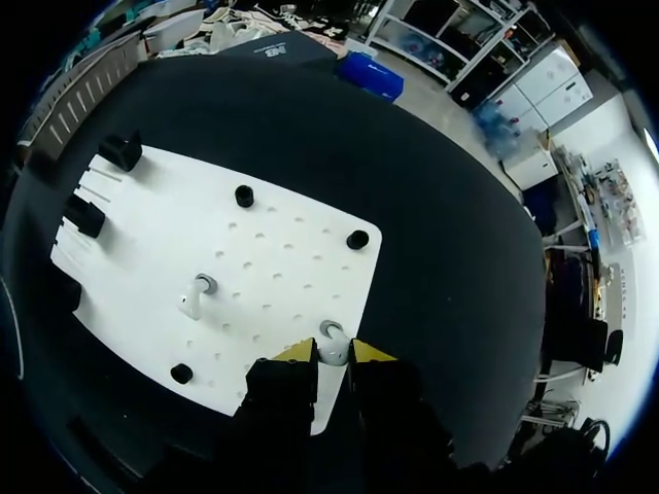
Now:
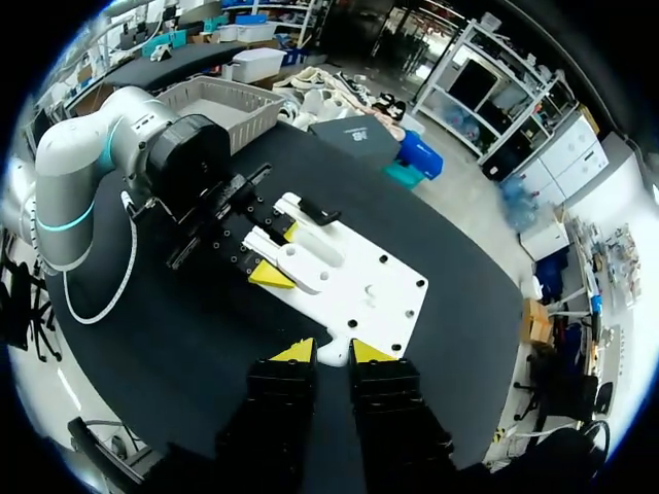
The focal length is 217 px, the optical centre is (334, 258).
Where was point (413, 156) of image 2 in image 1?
[364, 76]
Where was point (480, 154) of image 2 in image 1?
[447, 81]
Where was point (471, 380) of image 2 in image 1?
[485, 398]
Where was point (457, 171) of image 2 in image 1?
[424, 100]
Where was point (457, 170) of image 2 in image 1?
[424, 99]
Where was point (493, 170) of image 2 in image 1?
[464, 96]
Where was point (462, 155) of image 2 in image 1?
[428, 84]
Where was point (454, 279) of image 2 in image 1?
[444, 216]
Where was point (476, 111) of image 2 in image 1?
[437, 37]
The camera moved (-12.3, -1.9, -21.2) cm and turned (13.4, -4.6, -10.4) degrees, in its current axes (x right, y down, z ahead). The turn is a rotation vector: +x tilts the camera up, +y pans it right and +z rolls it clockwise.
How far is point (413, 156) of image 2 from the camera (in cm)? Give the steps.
In image 1: (364, 76)
Lens distortion: too large to triangulate
Estimated depth ~ 116.9 cm
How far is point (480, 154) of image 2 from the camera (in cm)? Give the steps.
In image 1: (447, 81)
Lens distortion: too large to triangulate
Estimated depth ~ 225.6 cm
